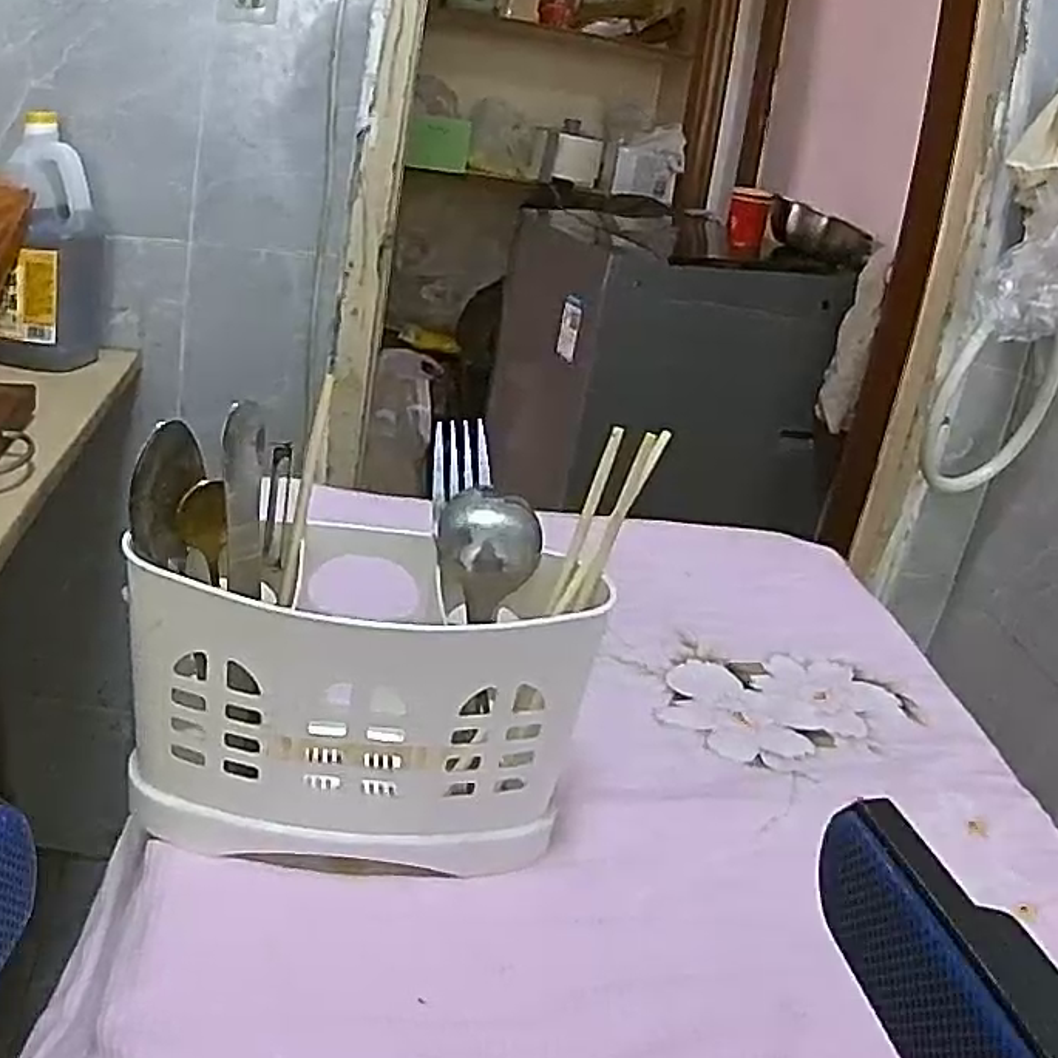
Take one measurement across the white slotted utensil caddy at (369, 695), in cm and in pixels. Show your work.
Real span ~ 17.5 cm
Edge pixels: (134, 674), (577, 714)
Span in pixels = sqrt((577 - 134)**2 + (714 - 674)**2) = 445 px
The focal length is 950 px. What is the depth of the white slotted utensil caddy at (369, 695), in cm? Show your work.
Depth = focal length * real span / span in pixels = 950 * 17.5 / 445 = 37.4 cm
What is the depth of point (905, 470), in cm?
111.6
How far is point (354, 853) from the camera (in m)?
0.373
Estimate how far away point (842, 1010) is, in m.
0.326
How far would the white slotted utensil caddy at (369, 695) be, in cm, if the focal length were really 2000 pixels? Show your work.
Depth = focal length * real span / span in pixels = 2000 * 17.5 / 445 = 78.7 cm
